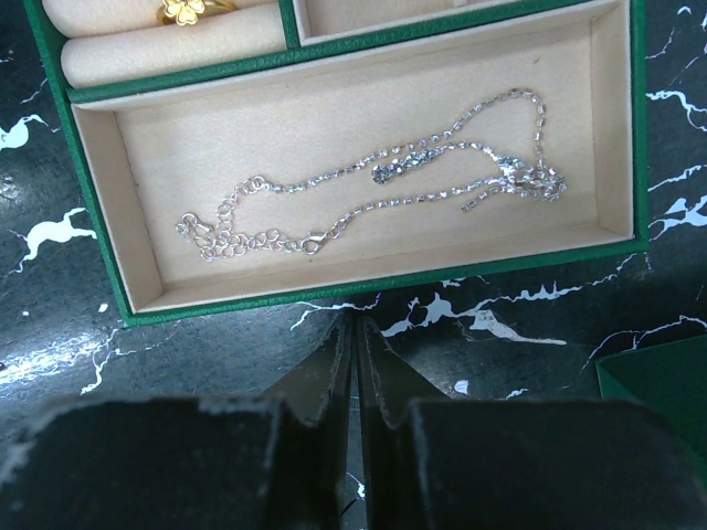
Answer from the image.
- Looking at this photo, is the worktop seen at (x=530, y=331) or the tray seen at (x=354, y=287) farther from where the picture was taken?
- the worktop
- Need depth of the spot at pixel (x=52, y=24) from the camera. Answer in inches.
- approx. 4.6 inches
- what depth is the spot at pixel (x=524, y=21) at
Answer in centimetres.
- approx. 11.2 centimetres
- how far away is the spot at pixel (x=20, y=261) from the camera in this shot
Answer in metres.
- approx. 0.153 metres
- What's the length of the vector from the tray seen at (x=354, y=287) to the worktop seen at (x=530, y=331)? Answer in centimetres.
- approx. 6.7 centimetres
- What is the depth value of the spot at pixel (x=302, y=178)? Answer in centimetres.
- approx. 13.9 centimetres
